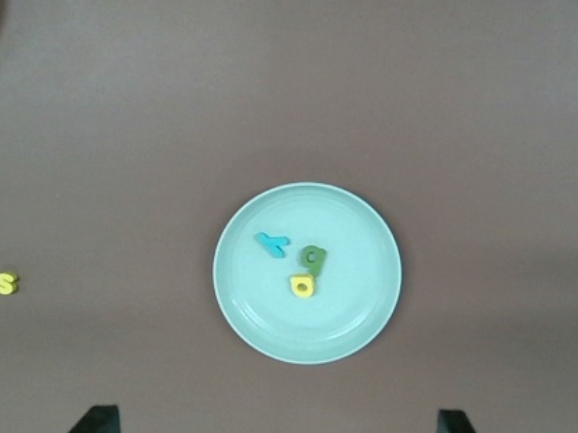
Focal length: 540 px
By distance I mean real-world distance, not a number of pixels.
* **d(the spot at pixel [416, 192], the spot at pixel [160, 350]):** 33.8 cm.
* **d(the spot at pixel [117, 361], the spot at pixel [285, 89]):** 36.3 cm.
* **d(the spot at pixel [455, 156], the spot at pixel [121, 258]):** 37.9 cm.
